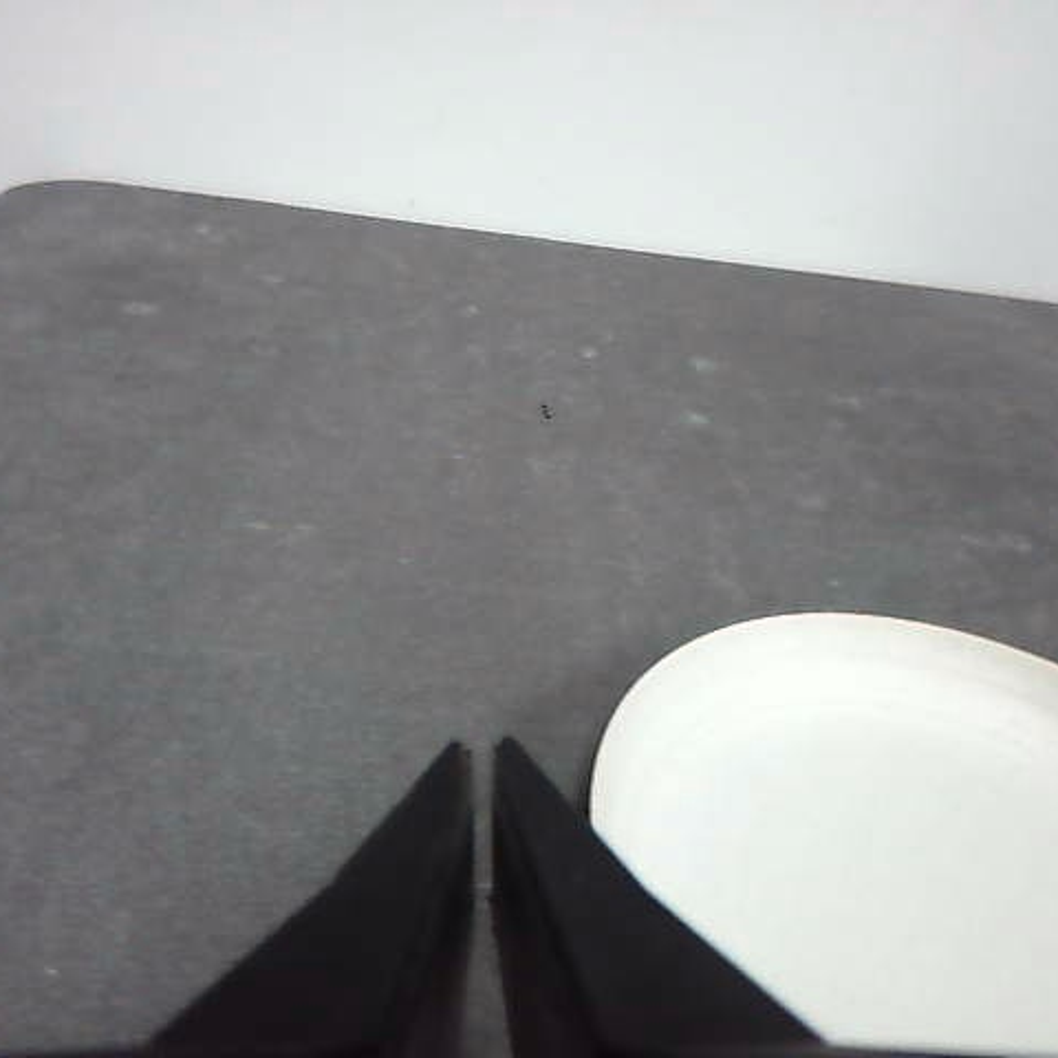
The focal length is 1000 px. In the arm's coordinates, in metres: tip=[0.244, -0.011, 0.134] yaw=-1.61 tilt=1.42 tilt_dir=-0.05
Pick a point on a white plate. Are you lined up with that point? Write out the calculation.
White plate: at (911, 816)
Spot straight below the gripper: below the image
Gap right in the image ≈ 0.137 m
Gap up in the image ≈ 0.122 m
Image right, in the arm's axes = (cos(yaw), sin(yaw)) = (cos(-1.61), sin(-1.61)) = (-0.039, -0.999)
Image up, in the arm's axes = (-sin(yaw), cos(yaw)) = (0.999, -0.039)
Move = gap right × image right + gap up × image up = 0.137 × (-0.039, -0.999) + 0.122 × (0.999, -0.039) = (0.117, -0.142) m
New position = tip + move = (0.244, -0.011) + (0.117, -0.142) = (0.361, -0.153) m
Length of the move = √(0.117² + (-0.142)²) = 0.184 m
Lined up (within 0.02 m)? 0.184 ≥ 0.02, so no
